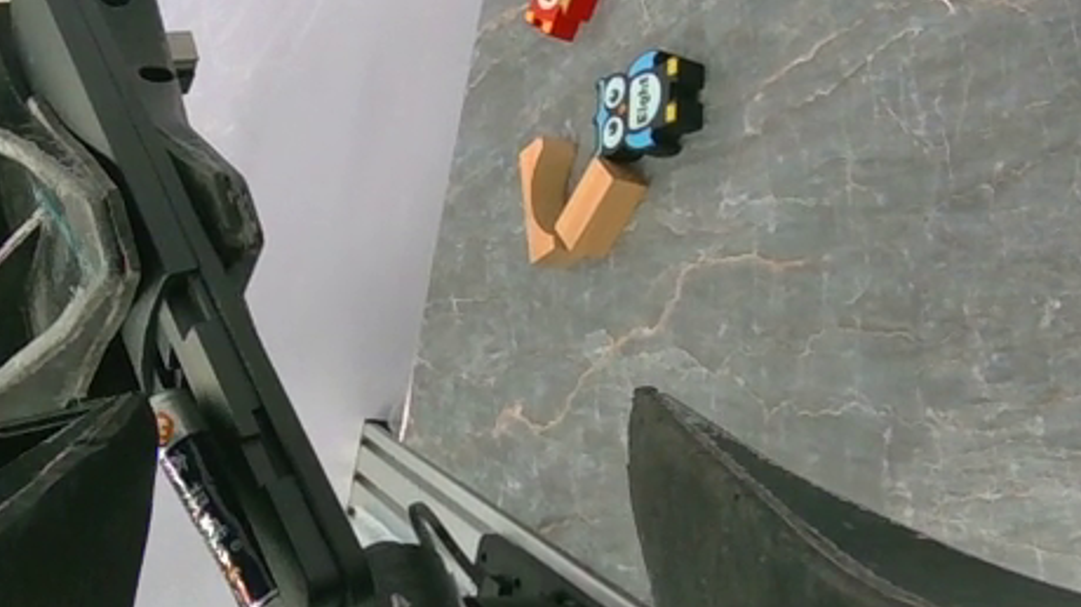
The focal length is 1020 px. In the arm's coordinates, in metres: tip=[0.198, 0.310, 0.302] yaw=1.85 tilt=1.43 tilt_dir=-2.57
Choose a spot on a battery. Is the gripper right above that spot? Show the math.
Battery: pixel (179, 424)
Spot straight below the gripper: (389, 416)
Gap right in the image ≈ -0.020 m
Gap up in the image ≈ 0.000 m
Image right, in the arm's axes = (cos(yaw), sin(yaw)) = (cos(1.85), sin(1.85)) = (-0.276, 0.961)
Image up, in the arm's axes = (-sin(yaw), cos(yaw)) = (-0.961, -0.276)
Move = gap right × image right + gap up × image up = -0.020 × (-0.276, 0.961) + 0.000 × (-0.961, -0.276) = (0.006, -0.019) m
New position = tip + move = (0.198, 0.310) + (0.006, -0.019) = (0.204, 0.291) m
Length of the move = √(0.006² + (-0.019)²) = 0.01992 m
Lined up (within 0.02 m)? 0.01992 < 0.02, so yes
